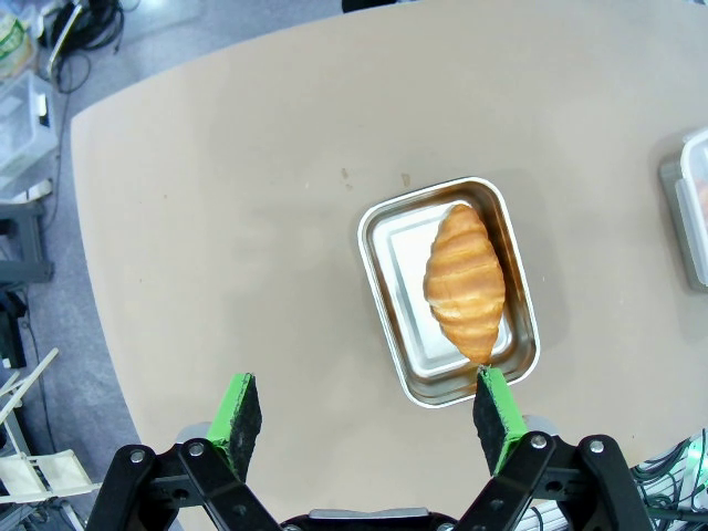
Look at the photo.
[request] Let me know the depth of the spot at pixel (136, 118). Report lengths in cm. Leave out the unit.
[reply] 38
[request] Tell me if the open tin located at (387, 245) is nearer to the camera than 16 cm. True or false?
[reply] false
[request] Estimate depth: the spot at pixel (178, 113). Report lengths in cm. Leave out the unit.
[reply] 38
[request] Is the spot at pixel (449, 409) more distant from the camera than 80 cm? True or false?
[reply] false
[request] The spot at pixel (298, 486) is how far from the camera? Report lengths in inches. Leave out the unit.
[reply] 16
